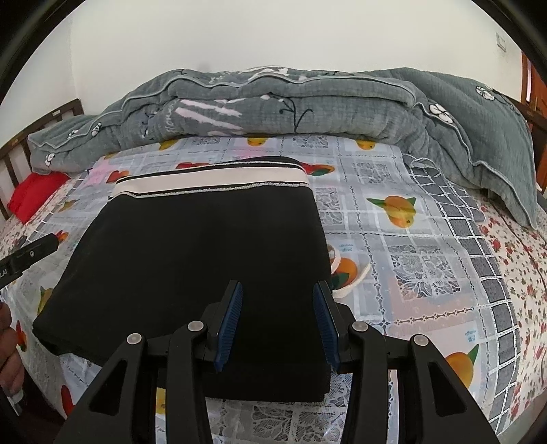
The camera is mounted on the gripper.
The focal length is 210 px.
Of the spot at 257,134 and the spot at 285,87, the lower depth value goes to the spot at 285,87.
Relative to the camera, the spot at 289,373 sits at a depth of 10.8 centimeters.
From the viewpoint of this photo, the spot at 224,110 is 39.4 centimeters away.
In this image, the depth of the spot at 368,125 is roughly 37.6 centimeters.
